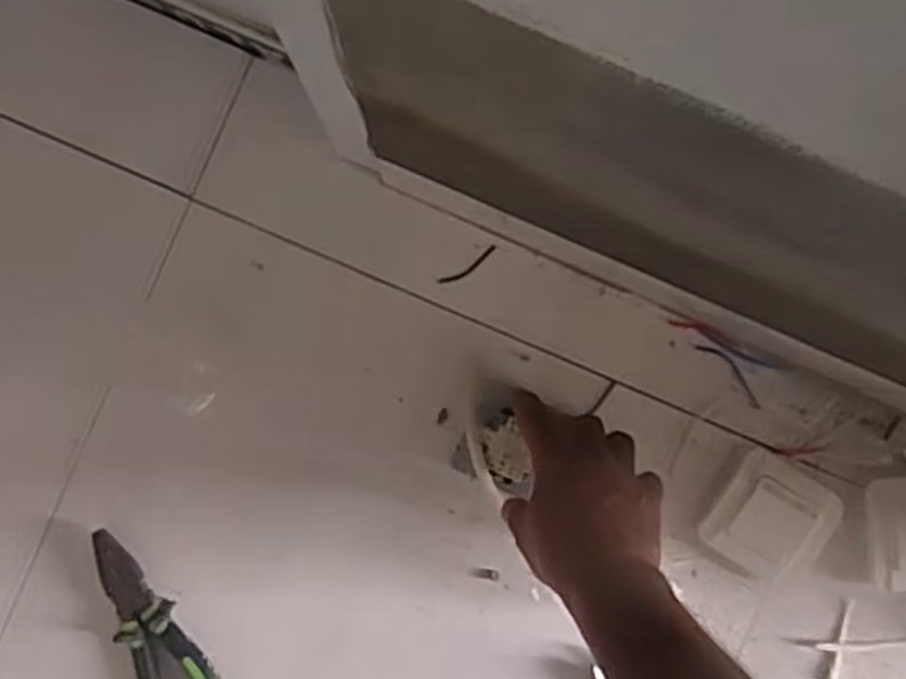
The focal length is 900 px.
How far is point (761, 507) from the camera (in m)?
0.637
